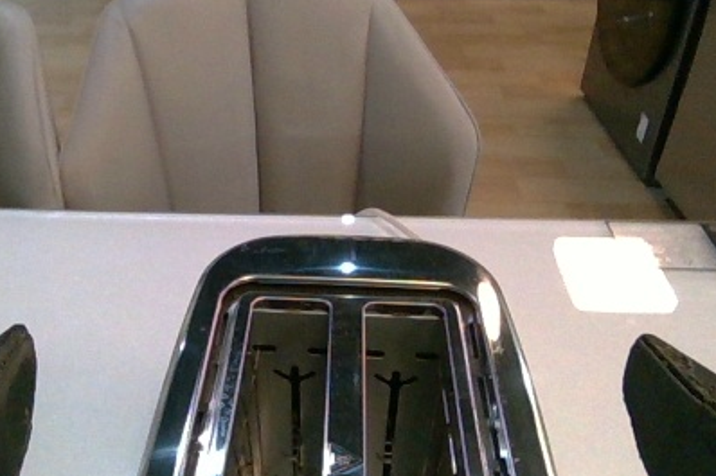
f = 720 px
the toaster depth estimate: 275mm.
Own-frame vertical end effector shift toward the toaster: Down.
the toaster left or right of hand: Right.
